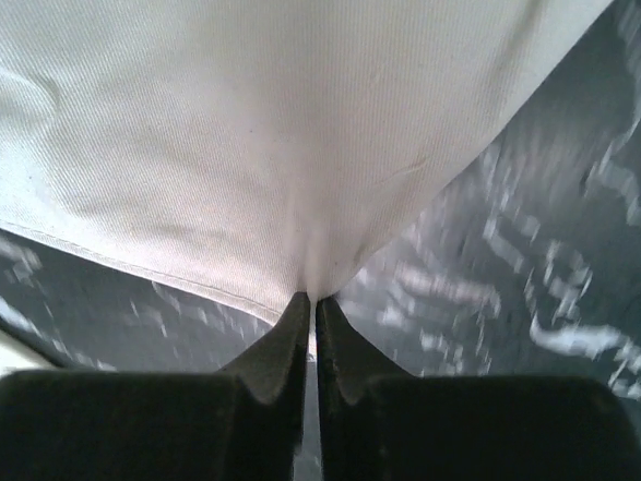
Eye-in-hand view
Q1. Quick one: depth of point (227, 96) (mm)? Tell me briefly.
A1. Maybe 113 mm.

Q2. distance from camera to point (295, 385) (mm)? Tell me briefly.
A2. Close to 70 mm.

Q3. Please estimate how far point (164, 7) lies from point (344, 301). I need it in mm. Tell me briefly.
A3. About 107 mm apart.

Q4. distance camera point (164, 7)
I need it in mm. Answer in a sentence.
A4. I'd say 99 mm.

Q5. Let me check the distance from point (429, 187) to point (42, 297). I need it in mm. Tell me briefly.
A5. Somewhere around 166 mm.

